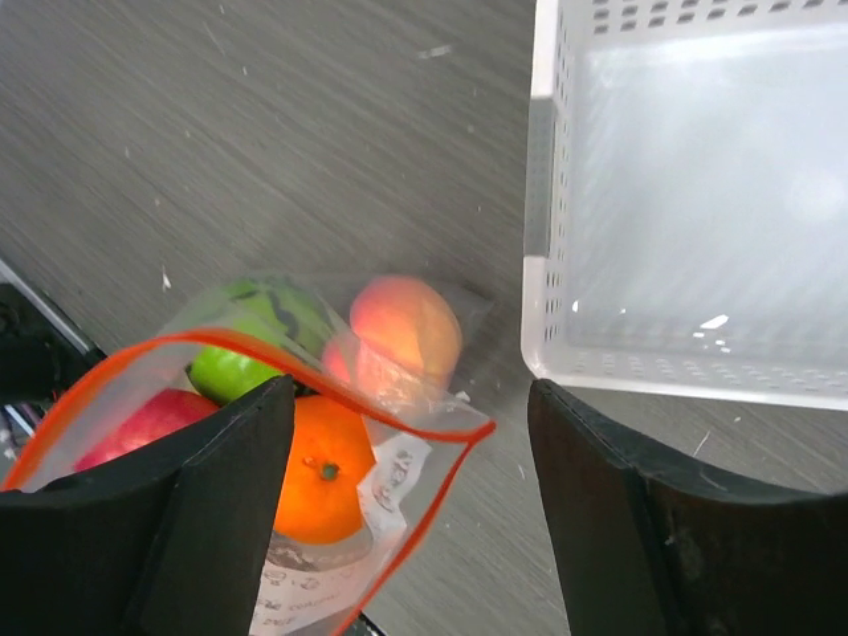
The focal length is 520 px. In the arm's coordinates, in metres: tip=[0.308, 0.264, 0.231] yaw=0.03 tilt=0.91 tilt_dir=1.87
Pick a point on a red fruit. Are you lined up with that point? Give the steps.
Red fruit: pixel (172, 410)
Where the gripper would land if lowered vertically: (516, 348)
Error right in the image ≈ -0.140 m
Error up in the image ≈ -0.024 m
Image right, in the arm's axes = (cos(yaw), sin(yaw)) = (cos(0.03), sin(0.03)) = (1.000, 0.030)
Image up, in the arm's axes = (-sin(yaw), cos(yaw)) = (-0.030, 1.000)
Move = error right × image right + error up × image up = -0.140 × (1.000, 0.030) + (-0.024) × (-0.030, 1.000) = (-0.139, -0.028) m
Goal = tip + move = (0.308, 0.264) + (-0.139, -0.028) = (0.169, 0.236) m
Length of the move = √((-0.139)² + (-0.028)²) = 0.142 m
Lined up (within 0.02 m)? 0.142 ≥ 0.02, so no
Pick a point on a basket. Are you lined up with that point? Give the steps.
Basket: pixel (687, 206)
Where the gripper would land if lowered vertically: (516, 348)
Error right in the image ≈ 0.104 m
Error up in the image ≈ 0.088 m
Image right, in the arm's axes = (cos(yaw), sin(yaw)) = (cos(0.03), sin(0.03)) = (1.000, 0.030)
Image up, in the arm's axes = (-sin(yaw), cos(yaw)) = (-0.030, 1.000)
Move = error right × image right + error up × image up = 0.104 × (1.000, 0.030) + 0.088 × (-0.030, 1.000) = (0.101, 0.091) m
Goal = tip + move = (0.308, 0.264) + (0.101, 0.091) = (0.409, 0.355) m
Length of the move = √(0.101² + 0.091²) = 0.136 m
Lined up (within 0.02 m)? 0.136 ≥ 0.02, so no
